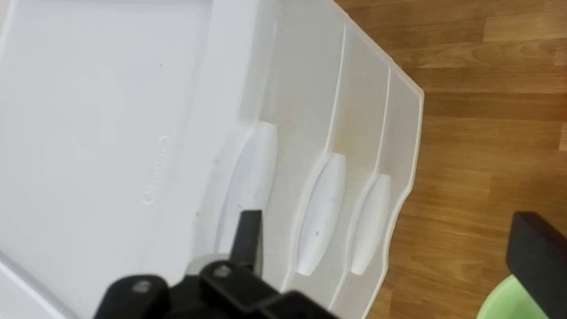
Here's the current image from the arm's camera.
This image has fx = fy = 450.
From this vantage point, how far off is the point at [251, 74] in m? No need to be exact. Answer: Roughly 0.24 m.
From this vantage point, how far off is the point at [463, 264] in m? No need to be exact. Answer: Roughly 0.44 m.
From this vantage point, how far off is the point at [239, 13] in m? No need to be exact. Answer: Roughly 0.25 m.
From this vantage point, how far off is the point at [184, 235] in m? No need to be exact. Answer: Roughly 0.24 m.
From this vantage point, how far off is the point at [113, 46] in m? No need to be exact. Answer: Roughly 0.33 m.
